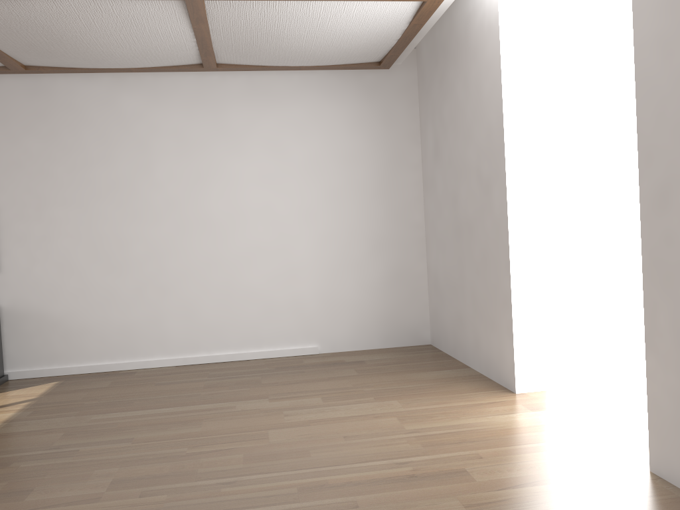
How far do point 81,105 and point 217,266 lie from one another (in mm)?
1684

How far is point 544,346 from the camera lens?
140 inches

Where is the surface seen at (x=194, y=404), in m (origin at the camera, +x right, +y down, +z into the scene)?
(-0.90, 0.93, 3.67)

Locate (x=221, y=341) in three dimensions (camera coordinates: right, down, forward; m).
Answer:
(-0.99, 0.73, 4.94)

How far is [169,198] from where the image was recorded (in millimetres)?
4850

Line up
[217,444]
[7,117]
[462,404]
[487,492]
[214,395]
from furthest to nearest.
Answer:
[7,117] → [214,395] → [462,404] → [217,444] → [487,492]

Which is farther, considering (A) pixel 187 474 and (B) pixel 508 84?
(B) pixel 508 84

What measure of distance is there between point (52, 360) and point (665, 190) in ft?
14.7

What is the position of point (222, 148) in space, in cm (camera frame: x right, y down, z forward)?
(-98, -89, 490)

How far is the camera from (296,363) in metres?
4.72

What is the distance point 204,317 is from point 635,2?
379 cm

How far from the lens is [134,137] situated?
4.80m

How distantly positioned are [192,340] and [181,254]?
2.40ft

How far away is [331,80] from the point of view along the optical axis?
5.02 meters

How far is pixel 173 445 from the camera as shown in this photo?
2939mm

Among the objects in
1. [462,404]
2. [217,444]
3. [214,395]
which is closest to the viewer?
[217,444]

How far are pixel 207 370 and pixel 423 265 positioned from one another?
203cm

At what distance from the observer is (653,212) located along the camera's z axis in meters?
2.23

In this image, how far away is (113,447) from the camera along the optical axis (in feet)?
9.74

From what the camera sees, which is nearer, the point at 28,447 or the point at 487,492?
the point at 487,492

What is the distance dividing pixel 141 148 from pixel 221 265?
1.15 meters

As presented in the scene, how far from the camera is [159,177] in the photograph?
15.9 feet

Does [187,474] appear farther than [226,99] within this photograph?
No
